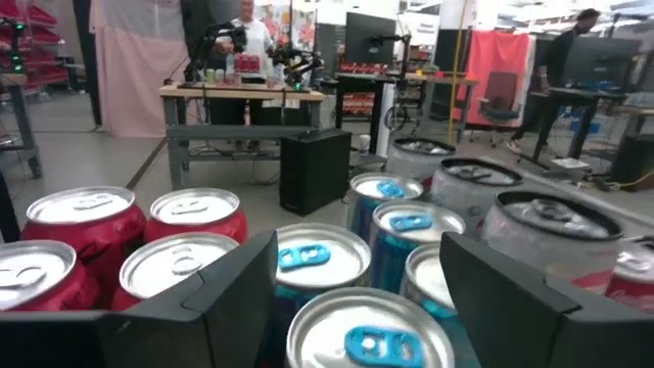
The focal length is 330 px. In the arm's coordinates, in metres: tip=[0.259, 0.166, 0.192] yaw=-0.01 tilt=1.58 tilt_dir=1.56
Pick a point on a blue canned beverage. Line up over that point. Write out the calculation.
Blue canned beverage: pixel (412, 221)
Spot straight below the gripper: (348, 314)
Offset right in the image ~ 0.040 m
Offset up in the image ~ 0.078 m
Image right, in the arm's axes = (cos(yaw), sin(yaw)) = (cos(-0.01), sin(-0.01)) = (1.000, -0.010)
Image up, in the arm's axes = (-sin(yaw), cos(yaw)) = (0.010, 1.000)
Move = offset right * image right + offset up * image up = 0.040 * (1.000, -0.010) + 0.078 * (0.010, 1.000) = (0.041, 0.078) m
New position = tip + move = (0.259, 0.166) + (0.041, 0.078) = (0.300, 0.244) m
Distance to move = sqrt(0.041**2 + 0.078**2) = 0.088 m
Lined up already (within 0.02 m)? 0.088 >= 0.02, so no
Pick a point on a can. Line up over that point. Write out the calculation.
Can: pixel (48, 284)
Spot straight below the gripper: (348, 314)
Offset right in the image ~ -0.125 m
Offset up in the image ~ 0.019 m
Image right, in the arm's axes = (cos(yaw), sin(yaw)) = (cos(-0.01), sin(-0.01)) = (1.000, -0.010)
Image up, in the arm's axes = (-sin(yaw), cos(yaw)) = (0.010, 1.000)
Move = offset right * image right + offset up * image up = -0.125 * (1.000, -0.010) + 0.019 * (0.010, 1.000) = (-0.125, 0.020) m
New position = tip + move = (0.259, 0.166) + (-0.125, 0.020) = (0.134, 0.186) m
Distance to move = sqrt((-0.125)**2 + 0.020**2) = 0.127 m
Lined up already (within 0.02 m)? 0.127 >= 0.02, so no
